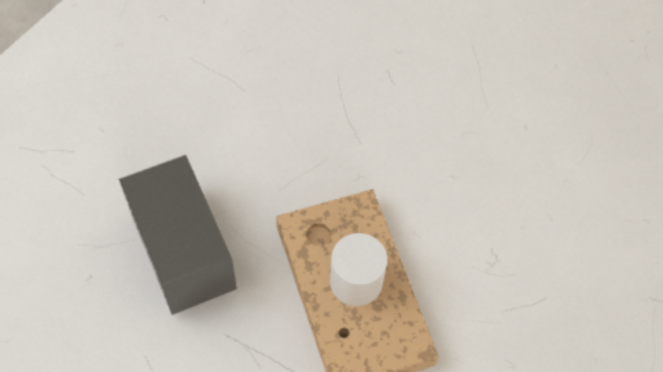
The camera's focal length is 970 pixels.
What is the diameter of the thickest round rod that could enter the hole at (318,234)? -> 1.2cm.
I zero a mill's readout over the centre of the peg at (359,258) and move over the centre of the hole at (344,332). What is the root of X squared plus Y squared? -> 2.5cm.
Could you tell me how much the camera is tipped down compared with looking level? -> 62°.
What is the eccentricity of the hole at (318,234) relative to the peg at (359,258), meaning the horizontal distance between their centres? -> 2.9cm.
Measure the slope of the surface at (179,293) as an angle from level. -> 90°.
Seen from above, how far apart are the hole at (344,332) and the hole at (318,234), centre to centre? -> 4.9cm.
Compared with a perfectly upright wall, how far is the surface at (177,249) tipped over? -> 90°.
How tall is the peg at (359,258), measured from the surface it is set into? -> 2.6cm.
